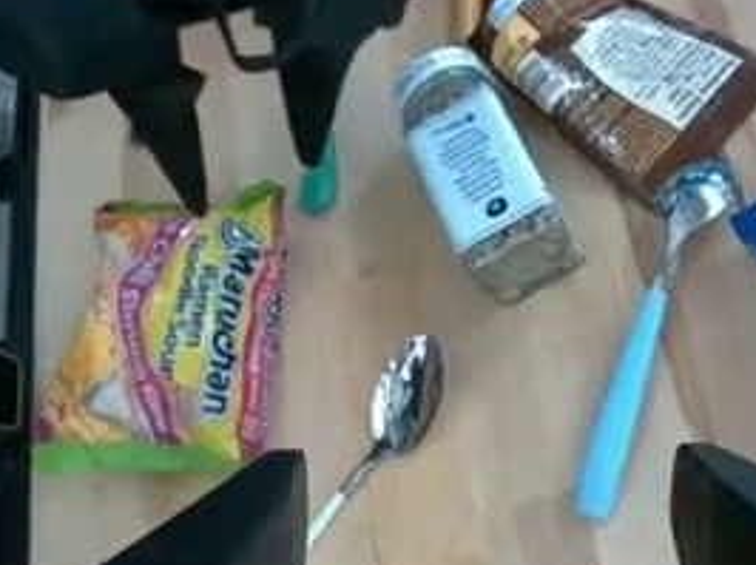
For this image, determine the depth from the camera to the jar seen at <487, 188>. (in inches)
Its depth is about 14.4 in.
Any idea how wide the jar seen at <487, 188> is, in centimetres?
It's about 4.0 cm across.
